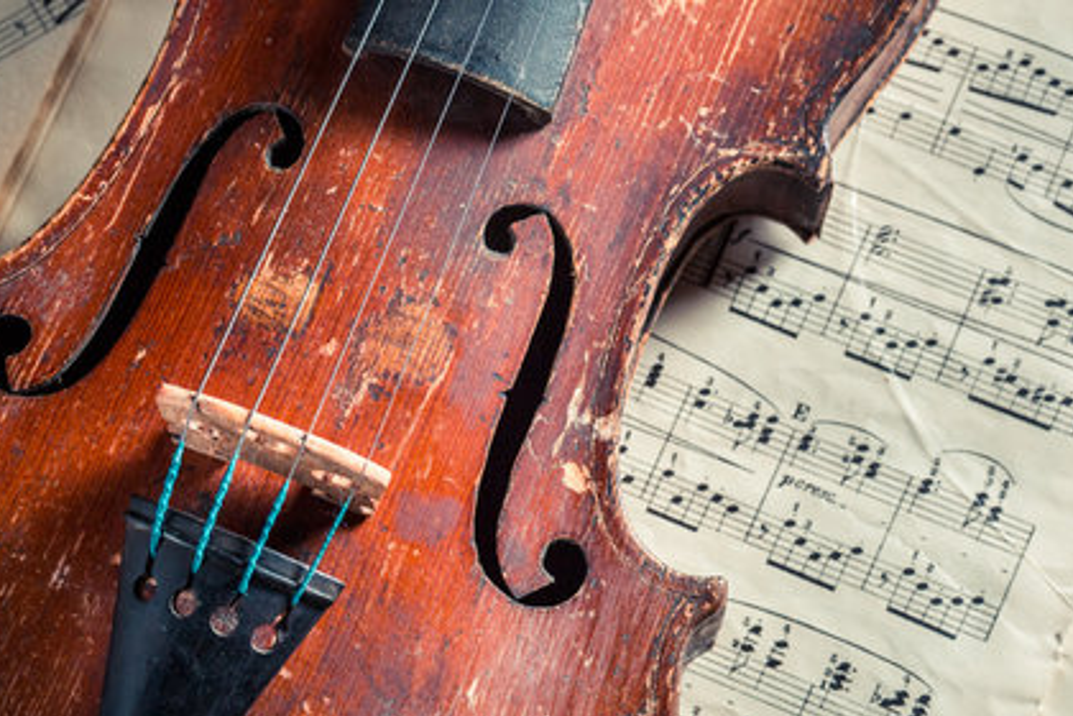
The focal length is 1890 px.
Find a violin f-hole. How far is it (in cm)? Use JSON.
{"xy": [519, 420], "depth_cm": 34.9}
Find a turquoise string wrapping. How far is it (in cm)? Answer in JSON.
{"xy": [215, 512], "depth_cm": 32.2}
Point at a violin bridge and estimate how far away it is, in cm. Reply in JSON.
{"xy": [274, 448], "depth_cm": 32.4}
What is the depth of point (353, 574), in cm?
33.4
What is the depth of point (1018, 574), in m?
0.43
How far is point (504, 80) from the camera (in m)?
0.35
